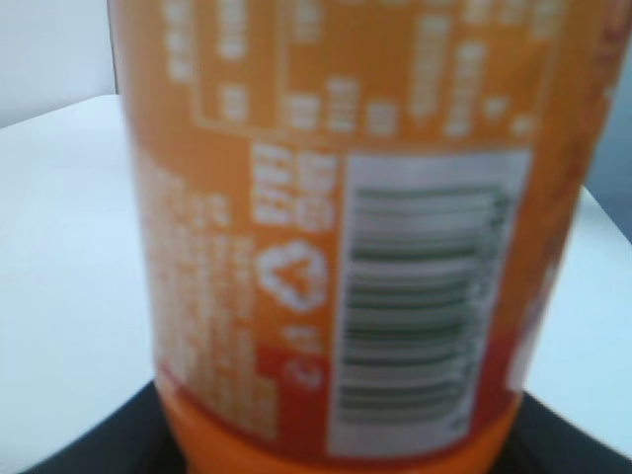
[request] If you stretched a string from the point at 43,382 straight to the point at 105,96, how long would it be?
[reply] Estimated: 42.0 cm.
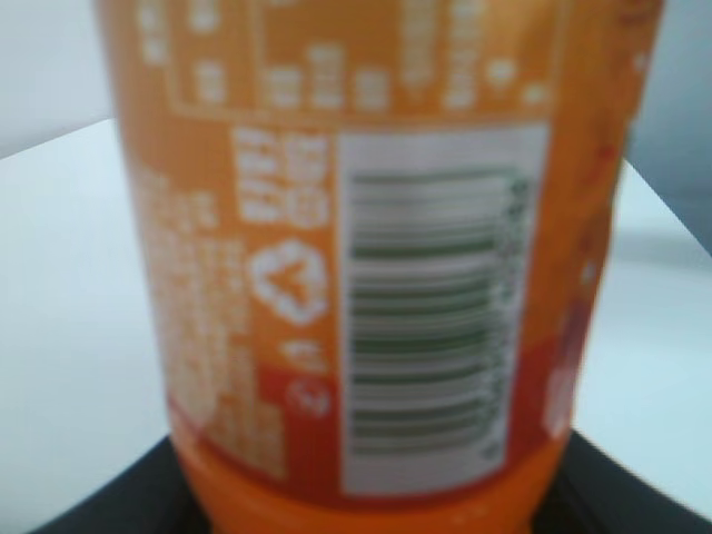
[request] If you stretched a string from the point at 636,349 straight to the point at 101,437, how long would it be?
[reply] Estimated: 23.1 cm.
